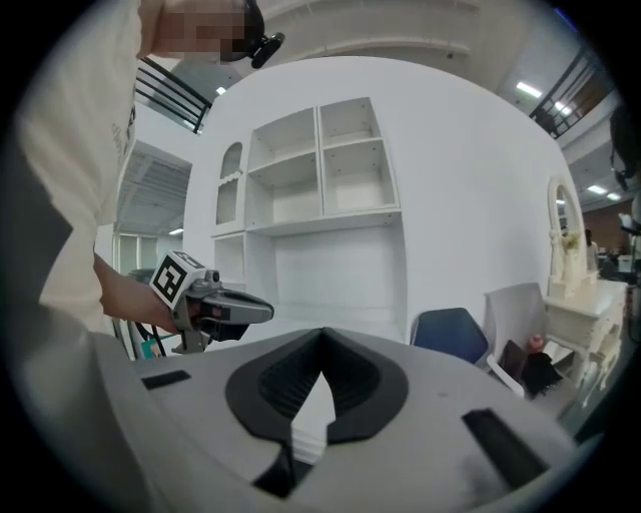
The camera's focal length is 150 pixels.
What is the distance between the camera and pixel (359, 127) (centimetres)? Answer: ~76.6 centimeters.
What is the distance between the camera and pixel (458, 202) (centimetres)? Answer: ~62.2 centimeters.
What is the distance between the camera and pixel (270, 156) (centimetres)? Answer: ~94.1 centimeters.
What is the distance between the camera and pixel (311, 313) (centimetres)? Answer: ~83.9 centimeters.
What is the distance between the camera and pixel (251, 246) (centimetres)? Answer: ~75.4 centimeters.
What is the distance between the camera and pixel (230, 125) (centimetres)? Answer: ~124.1 centimeters.
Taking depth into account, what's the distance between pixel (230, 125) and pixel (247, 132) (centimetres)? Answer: ~99.1 centimeters.
